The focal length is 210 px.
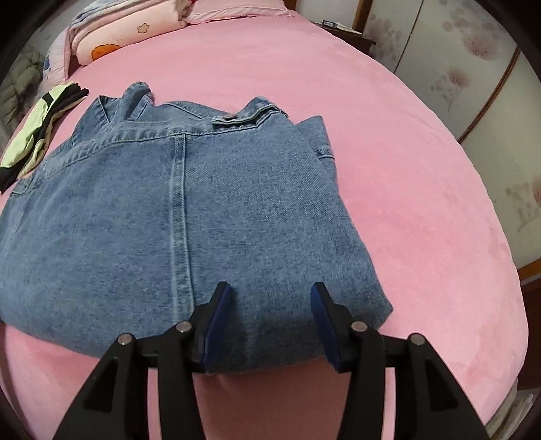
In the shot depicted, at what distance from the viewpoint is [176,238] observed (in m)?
0.127

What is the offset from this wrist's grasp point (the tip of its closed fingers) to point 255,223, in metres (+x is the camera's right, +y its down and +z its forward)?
(-0.011, -0.042, 0.004)

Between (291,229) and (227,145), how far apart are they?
9.7cm

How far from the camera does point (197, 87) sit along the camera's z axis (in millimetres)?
246

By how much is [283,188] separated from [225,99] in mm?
183

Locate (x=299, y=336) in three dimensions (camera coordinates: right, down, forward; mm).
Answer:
(17, 58, 105)

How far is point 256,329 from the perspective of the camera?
0.341 feet

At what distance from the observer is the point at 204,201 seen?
14.0 centimetres

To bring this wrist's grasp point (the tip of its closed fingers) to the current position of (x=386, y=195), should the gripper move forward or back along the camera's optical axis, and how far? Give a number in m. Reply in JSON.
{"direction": "forward", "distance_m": 0.038}

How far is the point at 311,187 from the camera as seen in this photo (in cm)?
14.1

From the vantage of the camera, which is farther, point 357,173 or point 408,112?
point 408,112

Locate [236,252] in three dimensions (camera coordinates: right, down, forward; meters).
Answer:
(-0.021, 0.012, 0.124)

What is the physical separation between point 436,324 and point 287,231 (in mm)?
149

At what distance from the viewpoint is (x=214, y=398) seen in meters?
0.093

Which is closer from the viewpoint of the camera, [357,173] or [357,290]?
[357,290]

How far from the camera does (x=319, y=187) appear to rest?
14.0 cm

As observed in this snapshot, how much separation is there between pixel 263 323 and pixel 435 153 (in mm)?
329

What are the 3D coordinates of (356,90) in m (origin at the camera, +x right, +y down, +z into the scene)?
(0.149, -0.246, 0.272)

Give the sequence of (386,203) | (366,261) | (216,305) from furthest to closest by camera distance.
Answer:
(386,203)
(366,261)
(216,305)

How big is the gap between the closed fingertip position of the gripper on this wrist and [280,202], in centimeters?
5.8

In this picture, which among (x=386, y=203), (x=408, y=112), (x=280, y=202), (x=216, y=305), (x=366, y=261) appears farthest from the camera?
(x=408, y=112)

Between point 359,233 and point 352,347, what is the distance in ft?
0.329

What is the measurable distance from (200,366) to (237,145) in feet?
0.530

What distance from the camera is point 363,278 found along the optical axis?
11.3 cm

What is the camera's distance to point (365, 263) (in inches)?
4.59

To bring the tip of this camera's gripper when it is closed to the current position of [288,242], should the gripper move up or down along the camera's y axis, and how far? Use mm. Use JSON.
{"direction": "up", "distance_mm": 31}

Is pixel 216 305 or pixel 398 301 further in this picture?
pixel 398 301
